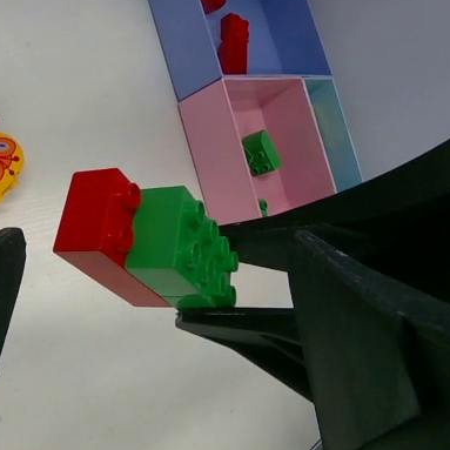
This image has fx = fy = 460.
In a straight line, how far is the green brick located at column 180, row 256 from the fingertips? My estimate: 1.1 cm.
